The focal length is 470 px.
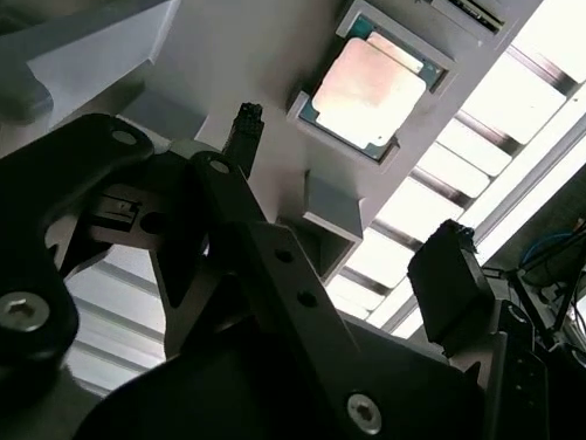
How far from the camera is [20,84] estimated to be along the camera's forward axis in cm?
10.1

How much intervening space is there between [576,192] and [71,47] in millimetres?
1337

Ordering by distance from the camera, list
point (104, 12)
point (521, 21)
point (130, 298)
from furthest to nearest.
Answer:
point (130, 298), point (521, 21), point (104, 12)

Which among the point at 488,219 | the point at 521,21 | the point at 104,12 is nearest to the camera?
the point at 104,12

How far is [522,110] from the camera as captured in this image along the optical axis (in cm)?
23.7

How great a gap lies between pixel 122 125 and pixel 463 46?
171mm

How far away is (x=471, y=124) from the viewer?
0.799ft

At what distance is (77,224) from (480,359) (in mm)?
89

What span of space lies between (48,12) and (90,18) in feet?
0.305

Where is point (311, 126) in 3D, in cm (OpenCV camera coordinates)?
(0.9, -4.6, 22.8)

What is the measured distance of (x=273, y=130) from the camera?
0.243m

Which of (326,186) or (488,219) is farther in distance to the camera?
(488,219)

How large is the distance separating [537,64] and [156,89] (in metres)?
0.191

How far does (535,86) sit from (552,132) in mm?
30

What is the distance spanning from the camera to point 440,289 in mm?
134

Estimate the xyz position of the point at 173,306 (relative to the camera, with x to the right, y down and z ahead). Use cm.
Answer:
(-2.7, 2.0, 10.7)

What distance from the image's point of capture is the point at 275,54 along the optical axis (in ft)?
0.728

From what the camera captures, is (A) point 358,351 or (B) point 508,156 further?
(B) point 508,156

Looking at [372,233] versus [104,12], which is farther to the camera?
[372,233]

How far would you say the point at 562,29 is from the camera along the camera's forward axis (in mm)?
215

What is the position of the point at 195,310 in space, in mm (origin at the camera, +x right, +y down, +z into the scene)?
(-20, 19, 98)

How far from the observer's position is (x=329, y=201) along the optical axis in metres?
0.241

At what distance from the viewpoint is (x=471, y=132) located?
0.803 feet
